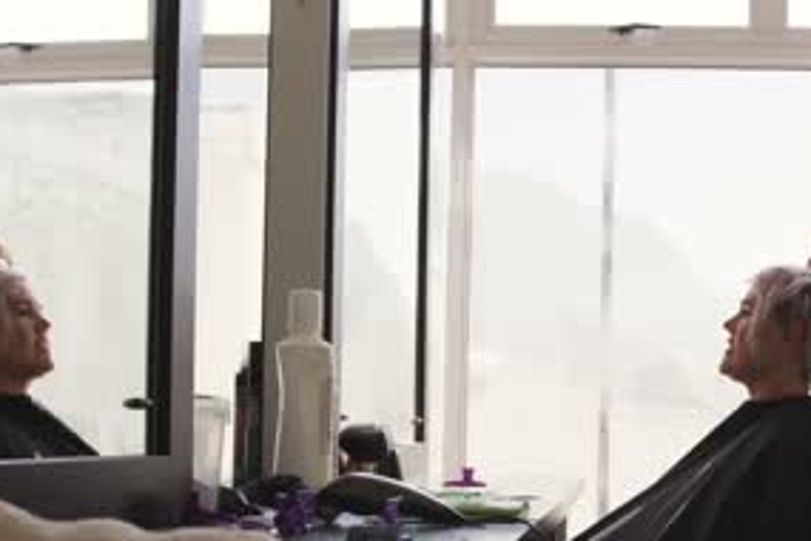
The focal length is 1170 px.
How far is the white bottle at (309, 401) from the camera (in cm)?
177.6
